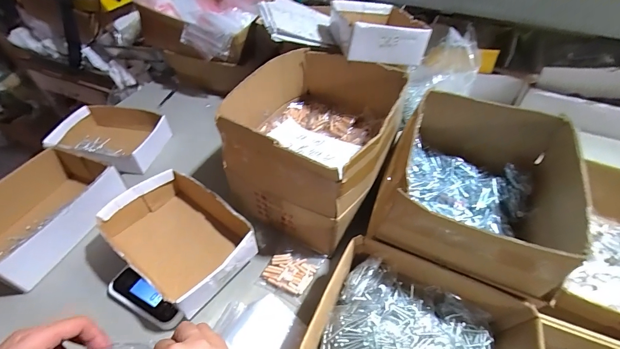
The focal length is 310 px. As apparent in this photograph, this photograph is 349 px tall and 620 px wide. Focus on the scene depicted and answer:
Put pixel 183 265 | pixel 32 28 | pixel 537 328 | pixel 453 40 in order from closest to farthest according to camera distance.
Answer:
pixel 537 328, pixel 183 265, pixel 453 40, pixel 32 28

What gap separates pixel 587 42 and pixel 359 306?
0.936 meters

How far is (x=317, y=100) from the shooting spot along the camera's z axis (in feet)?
2.465

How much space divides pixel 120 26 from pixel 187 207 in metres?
0.827

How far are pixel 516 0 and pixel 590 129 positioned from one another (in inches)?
17.21

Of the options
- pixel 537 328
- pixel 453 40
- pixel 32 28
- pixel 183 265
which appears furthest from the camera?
pixel 32 28

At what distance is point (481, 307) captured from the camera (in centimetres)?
46.4

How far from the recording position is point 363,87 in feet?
2.269

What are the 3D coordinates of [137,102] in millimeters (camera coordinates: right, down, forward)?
(-570, -238, 1014)

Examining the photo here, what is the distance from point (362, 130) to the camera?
28.22 inches

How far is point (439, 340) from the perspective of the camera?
42.2 cm

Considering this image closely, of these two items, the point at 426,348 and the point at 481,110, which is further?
the point at 481,110

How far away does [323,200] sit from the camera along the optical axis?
490 mm

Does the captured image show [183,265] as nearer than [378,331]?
No

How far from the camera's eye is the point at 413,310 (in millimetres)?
449

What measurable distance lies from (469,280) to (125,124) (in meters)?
0.893

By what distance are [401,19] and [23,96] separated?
2434 millimetres

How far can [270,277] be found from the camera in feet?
1.823

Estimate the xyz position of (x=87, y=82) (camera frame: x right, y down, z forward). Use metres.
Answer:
(-0.831, -0.344, 1.148)

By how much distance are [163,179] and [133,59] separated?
69.7 cm

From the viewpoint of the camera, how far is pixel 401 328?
1.399ft

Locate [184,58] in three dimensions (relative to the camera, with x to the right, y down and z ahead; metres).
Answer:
(-0.374, -0.344, 0.911)

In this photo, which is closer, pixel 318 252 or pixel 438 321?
pixel 438 321
